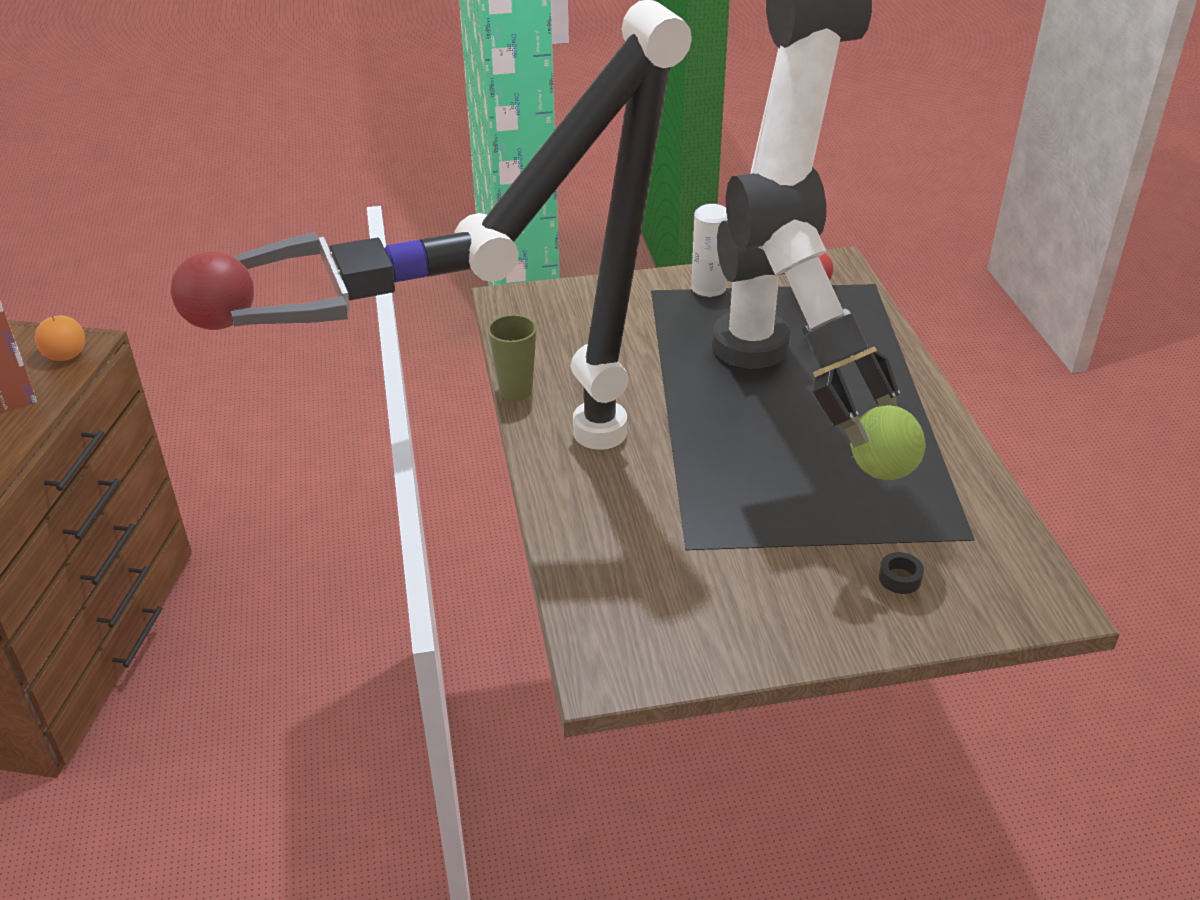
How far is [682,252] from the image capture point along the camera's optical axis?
3.192 meters

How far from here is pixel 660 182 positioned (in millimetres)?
3294

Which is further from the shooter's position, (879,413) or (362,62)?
(362,62)

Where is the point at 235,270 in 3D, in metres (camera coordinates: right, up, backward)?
(-0.367, 0.181, -1.271)

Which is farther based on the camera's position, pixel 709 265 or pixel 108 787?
pixel 108 787

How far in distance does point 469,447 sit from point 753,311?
1288 mm

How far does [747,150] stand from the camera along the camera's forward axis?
4.035 metres

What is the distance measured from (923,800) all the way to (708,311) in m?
0.939

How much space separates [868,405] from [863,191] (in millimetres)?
2279

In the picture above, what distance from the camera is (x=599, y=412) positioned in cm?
161.3

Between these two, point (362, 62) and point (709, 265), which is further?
point (362, 62)

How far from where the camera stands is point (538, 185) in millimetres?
1356

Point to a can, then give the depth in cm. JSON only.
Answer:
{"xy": [706, 252], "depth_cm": 185.8}

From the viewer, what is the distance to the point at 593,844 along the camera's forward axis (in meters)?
2.099

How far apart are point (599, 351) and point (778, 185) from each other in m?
0.306

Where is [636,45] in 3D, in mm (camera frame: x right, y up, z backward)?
(39, 427, -1334)

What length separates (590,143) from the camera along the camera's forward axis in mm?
1360

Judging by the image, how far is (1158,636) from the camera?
244.2 centimetres
